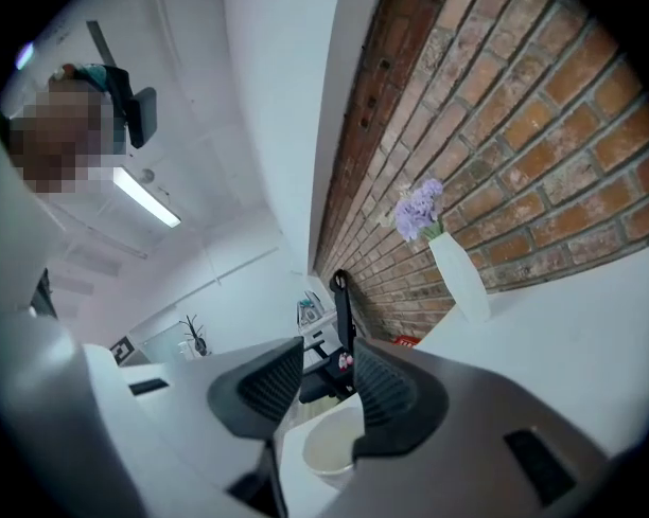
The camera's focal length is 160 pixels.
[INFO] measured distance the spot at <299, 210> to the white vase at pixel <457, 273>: 1.044 m
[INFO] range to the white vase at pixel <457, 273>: 0.276 m
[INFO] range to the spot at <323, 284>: 2.605 m
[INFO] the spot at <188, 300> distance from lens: 2.347 m
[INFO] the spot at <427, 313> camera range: 0.593 m
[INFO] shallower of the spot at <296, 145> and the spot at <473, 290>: the spot at <473, 290>
